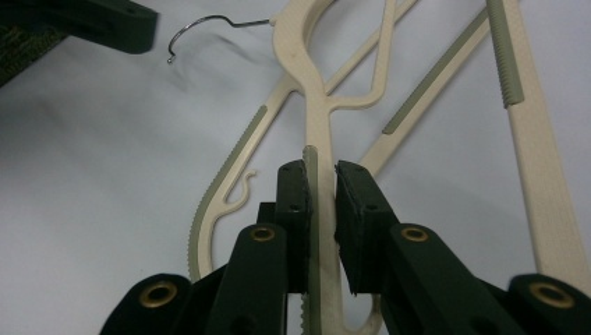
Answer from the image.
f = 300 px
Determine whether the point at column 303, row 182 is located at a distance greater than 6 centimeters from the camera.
yes
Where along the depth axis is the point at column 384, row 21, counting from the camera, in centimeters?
20.4 centimeters
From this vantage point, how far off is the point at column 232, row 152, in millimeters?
183 millimeters
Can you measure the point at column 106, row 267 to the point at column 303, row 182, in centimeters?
14.7 centimeters
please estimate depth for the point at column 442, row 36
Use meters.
0.199 meters
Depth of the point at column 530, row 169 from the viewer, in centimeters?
8.6 centimeters
